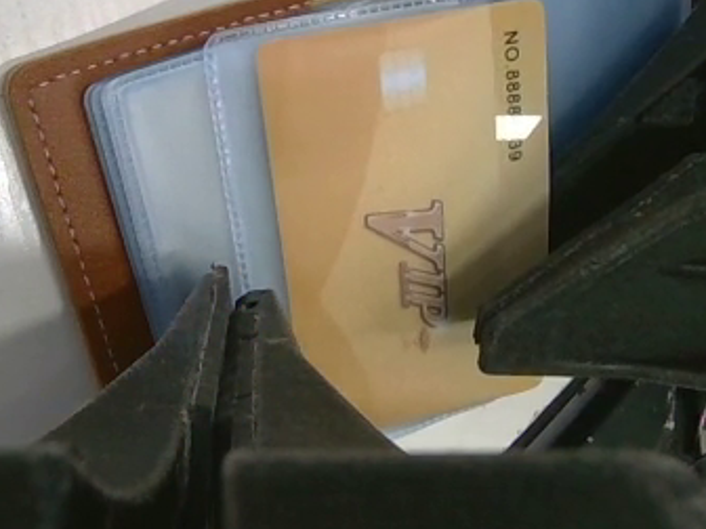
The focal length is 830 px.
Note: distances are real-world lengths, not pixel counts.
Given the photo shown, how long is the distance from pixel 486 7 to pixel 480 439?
0.144 metres

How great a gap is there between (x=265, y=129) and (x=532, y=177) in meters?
0.054

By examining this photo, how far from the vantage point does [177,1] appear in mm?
142

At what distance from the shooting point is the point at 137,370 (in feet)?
0.327

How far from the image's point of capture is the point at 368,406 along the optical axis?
173 millimetres

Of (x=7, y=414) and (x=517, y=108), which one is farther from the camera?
(x=517, y=108)

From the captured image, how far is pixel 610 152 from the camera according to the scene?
166 millimetres

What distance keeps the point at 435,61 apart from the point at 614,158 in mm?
44

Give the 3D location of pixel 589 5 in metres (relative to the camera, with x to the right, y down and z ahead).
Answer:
(0.047, -0.052, 0.167)

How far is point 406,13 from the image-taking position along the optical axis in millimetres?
146

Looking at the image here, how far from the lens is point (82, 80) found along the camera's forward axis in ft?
0.418

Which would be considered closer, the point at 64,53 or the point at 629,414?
the point at 64,53

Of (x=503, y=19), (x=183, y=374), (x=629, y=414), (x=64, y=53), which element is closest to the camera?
(x=183, y=374)

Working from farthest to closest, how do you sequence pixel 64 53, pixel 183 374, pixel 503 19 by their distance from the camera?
pixel 503 19, pixel 64 53, pixel 183 374

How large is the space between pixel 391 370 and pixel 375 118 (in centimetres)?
5.3

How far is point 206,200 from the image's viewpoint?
14.3cm

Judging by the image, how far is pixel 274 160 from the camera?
145 millimetres

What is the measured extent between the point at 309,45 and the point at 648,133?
71 mm

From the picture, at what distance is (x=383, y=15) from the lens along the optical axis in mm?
145

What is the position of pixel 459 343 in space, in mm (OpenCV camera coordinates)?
(21, 16, 172)

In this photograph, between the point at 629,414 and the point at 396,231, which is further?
the point at 629,414

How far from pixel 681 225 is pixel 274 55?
74 mm

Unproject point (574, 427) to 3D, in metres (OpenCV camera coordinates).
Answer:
(0.080, 0.059, 0.311)
